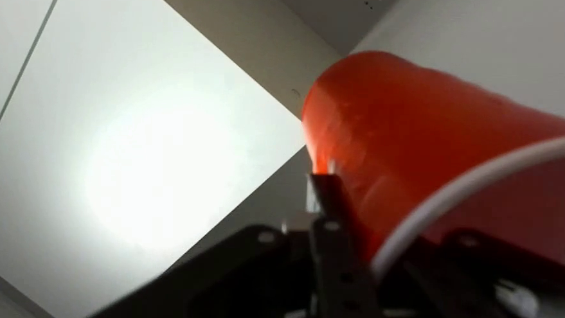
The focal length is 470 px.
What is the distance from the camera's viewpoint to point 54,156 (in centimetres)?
84.6

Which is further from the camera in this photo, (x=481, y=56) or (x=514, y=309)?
(x=481, y=56)

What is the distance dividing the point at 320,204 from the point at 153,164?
68.6 cm

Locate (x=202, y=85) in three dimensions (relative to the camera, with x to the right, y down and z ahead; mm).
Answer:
(-119, -109, 691)

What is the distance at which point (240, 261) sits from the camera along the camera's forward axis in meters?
0.108

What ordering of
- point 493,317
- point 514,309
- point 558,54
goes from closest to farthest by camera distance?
point 493,317 < point 514,309 < point 558,54

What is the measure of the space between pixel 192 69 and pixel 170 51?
40 mm

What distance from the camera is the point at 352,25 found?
91.3 cm

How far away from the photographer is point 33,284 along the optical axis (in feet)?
3.563

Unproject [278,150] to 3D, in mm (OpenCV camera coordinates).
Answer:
(-7, -13, 713)

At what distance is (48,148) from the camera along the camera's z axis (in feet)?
2.759

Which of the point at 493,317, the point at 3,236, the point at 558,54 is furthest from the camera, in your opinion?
the point at 3,236

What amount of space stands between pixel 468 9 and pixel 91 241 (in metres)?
0.808

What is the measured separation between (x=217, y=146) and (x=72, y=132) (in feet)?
0.911

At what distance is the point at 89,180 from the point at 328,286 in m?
0.846

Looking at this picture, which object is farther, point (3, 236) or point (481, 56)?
point (3, 236)

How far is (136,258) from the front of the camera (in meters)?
0.929

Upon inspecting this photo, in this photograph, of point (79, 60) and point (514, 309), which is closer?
point (514, 309)

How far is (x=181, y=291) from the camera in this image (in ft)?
0.316

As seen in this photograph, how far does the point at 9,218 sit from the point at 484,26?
0.988 meters

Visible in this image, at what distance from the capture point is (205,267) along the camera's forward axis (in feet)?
0.345

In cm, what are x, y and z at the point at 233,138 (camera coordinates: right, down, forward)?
(-7.6, -3.2, 72.3)

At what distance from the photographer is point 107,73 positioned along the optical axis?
0.724 metres
